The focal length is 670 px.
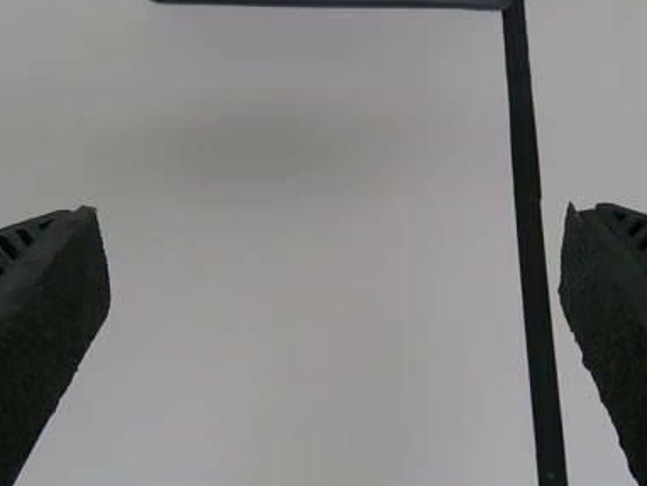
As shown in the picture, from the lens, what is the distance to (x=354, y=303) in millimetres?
444

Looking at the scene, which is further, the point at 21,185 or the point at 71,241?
the point at 21,185

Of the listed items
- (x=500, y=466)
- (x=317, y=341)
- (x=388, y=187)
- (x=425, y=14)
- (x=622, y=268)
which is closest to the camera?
(x=622, y=268)

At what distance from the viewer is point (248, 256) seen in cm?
46.0

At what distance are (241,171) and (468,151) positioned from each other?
164 millimetres

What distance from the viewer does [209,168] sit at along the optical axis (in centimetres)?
48.3

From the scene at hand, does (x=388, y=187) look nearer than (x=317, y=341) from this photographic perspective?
No

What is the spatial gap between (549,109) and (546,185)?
6.4 cm

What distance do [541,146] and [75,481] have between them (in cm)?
37.5

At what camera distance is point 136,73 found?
0.515 metres

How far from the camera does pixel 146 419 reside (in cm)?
43.0

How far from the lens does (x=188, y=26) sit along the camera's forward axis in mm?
526

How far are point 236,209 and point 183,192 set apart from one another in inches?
1.58

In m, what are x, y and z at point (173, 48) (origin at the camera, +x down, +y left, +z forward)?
(-0.153, 0.117, 0.520)

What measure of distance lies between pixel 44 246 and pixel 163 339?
13.91 inches

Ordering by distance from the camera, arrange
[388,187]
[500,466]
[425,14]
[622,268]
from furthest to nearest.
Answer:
1. [425,14]
2. [388,187]
3. [500,466]
4. [622,268]

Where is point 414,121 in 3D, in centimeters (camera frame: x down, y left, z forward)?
(-9.1, -6.7, 48.5)

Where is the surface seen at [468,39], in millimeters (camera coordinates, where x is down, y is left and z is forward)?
(-160, -114, 506)

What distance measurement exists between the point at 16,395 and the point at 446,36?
47.6cm

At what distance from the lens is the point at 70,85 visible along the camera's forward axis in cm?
51.5

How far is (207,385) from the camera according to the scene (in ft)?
1.424

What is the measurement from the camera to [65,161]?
49.4cm

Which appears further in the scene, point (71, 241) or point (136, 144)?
point (136, 144)
